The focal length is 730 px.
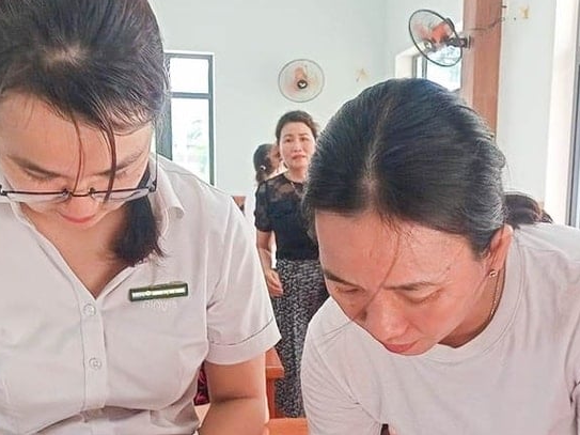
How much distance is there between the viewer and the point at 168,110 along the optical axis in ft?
2.89

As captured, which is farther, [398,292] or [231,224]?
[231,224]

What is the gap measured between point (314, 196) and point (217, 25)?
6.94m

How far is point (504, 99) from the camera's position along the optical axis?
15.8 feet

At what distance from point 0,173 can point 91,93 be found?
0.19 m

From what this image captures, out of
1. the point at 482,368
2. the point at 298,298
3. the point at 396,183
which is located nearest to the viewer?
the point at 396,183

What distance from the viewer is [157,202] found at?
960 millimetres

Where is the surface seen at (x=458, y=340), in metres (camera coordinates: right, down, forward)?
(0.20, 0.15, 0.84)

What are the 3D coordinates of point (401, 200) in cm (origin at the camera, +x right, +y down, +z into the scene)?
(10, -2, 68)

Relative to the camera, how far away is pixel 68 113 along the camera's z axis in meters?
0.76

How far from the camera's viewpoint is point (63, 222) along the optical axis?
945mm

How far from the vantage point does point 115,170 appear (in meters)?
0.81

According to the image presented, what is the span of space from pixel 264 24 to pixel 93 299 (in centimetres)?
682

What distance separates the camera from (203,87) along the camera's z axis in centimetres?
750

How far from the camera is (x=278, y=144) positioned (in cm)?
362

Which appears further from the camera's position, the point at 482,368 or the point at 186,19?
the point at 186,19

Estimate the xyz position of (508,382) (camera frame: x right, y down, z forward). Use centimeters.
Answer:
(25, 19, 81)

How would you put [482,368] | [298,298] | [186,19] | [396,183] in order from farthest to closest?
[186,19], [298,298], [482,368], [396,183]

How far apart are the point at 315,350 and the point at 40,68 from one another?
44cm

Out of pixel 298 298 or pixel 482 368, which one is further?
pixel 298 298

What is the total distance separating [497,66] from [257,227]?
7.03 feet

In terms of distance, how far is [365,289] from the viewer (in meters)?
0.73

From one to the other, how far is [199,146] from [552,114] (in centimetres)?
416
